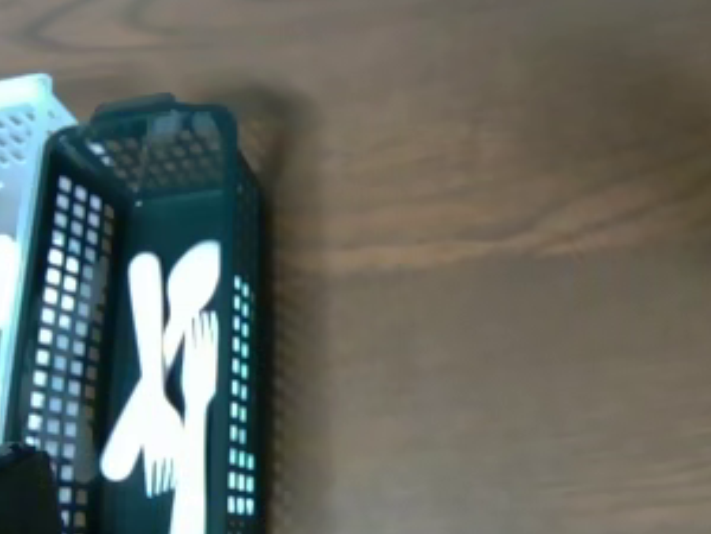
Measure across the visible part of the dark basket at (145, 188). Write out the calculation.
Actual size ~ 13.4 cm
Opposite edges: (16, 373), (262, 377)
Apparent size = sqrt((262 - 16)**2 + (377 - 373)**2) = 246 px
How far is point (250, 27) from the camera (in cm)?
58.5
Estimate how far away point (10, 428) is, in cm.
40.5
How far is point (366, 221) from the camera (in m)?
0.504
